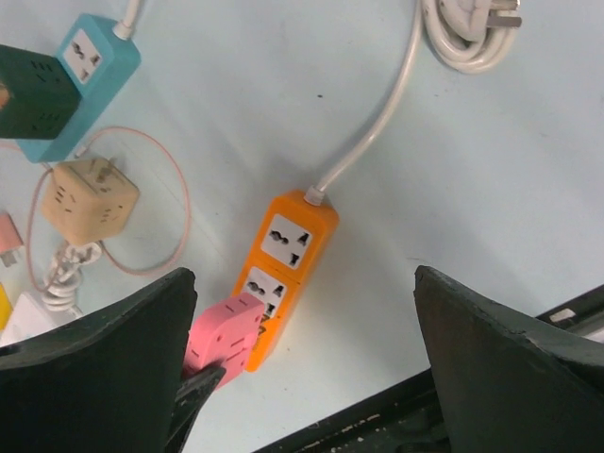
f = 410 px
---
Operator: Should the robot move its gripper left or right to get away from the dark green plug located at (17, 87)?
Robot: Right.
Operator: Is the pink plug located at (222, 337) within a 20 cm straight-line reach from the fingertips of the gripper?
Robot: Yes.
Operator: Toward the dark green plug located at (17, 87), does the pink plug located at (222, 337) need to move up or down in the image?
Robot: Up.
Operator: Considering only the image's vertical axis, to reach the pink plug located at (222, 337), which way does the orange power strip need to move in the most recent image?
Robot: Down.
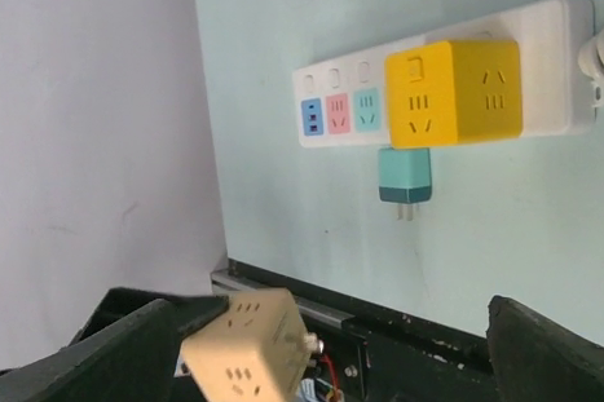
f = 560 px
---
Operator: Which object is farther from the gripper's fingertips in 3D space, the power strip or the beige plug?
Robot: The power strip.
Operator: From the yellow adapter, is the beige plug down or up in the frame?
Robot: Down.
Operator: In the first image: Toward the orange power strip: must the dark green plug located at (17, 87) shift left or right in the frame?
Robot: Right.
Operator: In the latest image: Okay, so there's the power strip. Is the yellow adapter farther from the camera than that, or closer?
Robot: Closer.
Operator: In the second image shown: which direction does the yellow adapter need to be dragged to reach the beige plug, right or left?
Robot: Left.
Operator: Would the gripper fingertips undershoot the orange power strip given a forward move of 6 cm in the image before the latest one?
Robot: Yes.
